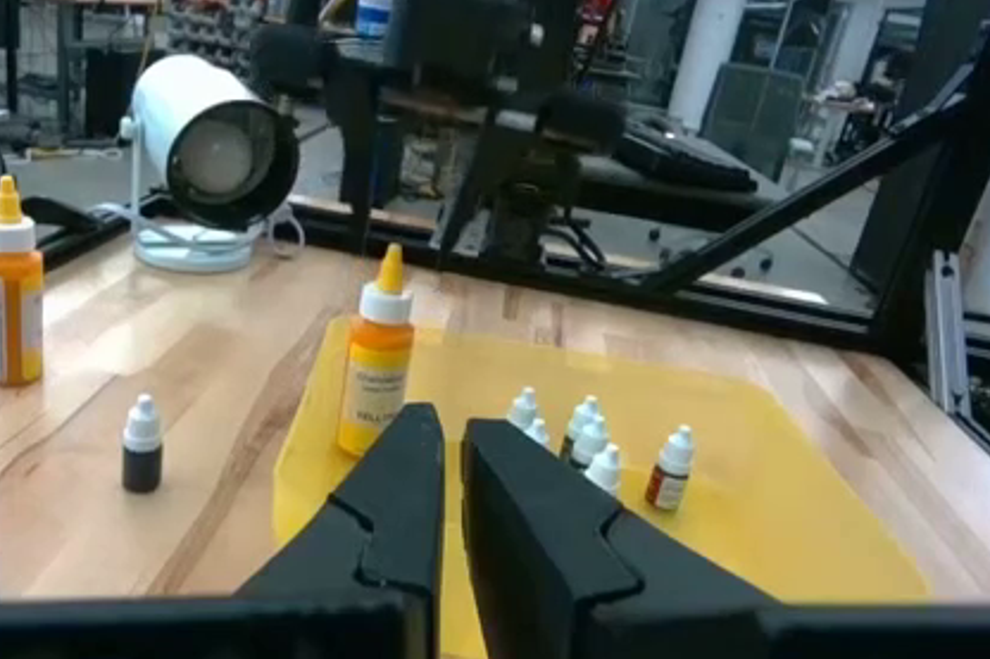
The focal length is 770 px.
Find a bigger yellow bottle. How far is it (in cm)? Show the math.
Location: (379, 346)
Edges: (348, 346), (409, 355)
Apparent span = sqrt((409 - 348)^2 + (355 - 346)^2) = 62 px
Actual span: about 3.4 cm
Depth = focal length * actual span / apparent span = 770 * 3.4 / 62 = 42.2 cm
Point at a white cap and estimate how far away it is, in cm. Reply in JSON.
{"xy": [141, 427], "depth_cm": 39.3}
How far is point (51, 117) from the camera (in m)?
3.596
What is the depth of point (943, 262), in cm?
67.4
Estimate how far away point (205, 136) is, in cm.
65.2
